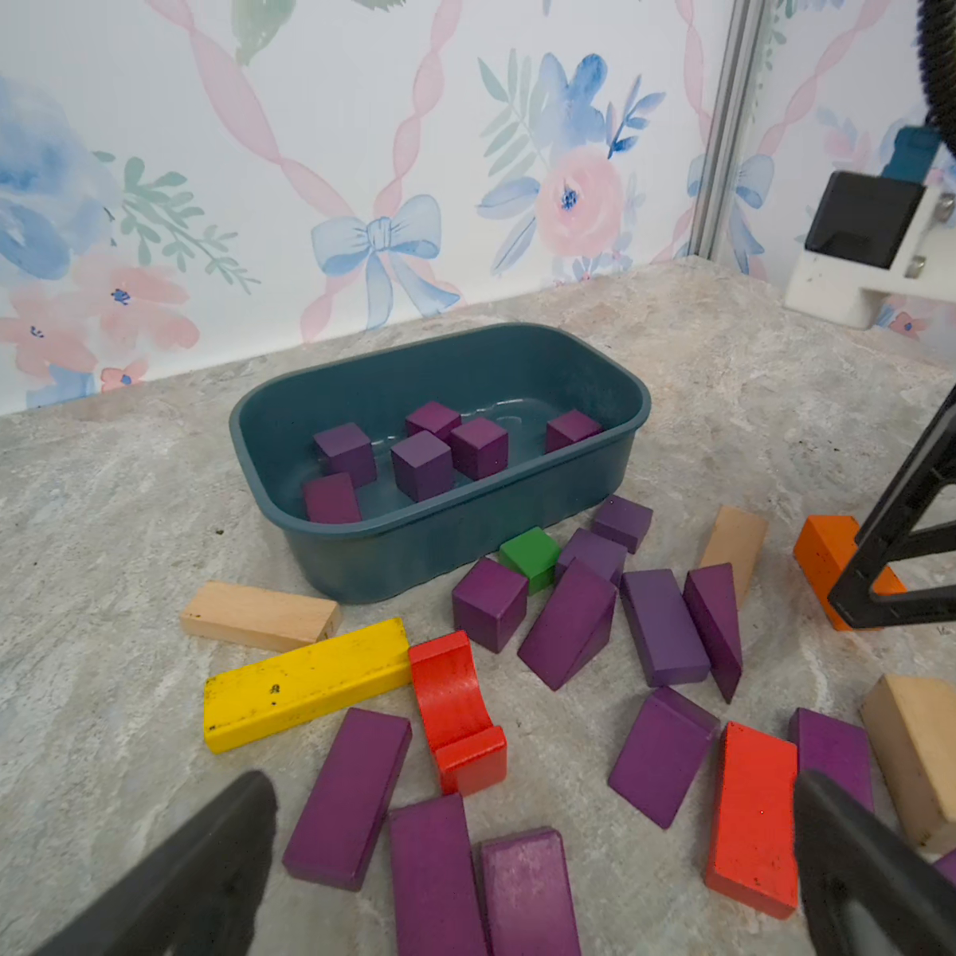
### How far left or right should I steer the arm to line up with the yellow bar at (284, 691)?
11.3 centimetres left.

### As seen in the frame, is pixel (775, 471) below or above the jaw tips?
Above.

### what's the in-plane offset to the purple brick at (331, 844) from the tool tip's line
7.6 centimetres left, 11.3 centimetres down.

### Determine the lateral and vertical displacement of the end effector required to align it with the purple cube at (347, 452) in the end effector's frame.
12.3 centimetres left, 5.3 centimetres down.

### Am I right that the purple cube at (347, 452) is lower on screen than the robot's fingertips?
No.

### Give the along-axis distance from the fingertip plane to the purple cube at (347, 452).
25.9 centimetres.

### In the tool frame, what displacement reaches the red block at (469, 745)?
2.7 centimetres left, 9.5 centimetres down, 8.5 centimetres forward.

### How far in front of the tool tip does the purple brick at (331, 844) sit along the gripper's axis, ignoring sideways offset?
5.9 centimetres.

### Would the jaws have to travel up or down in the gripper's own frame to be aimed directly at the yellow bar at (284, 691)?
Down.

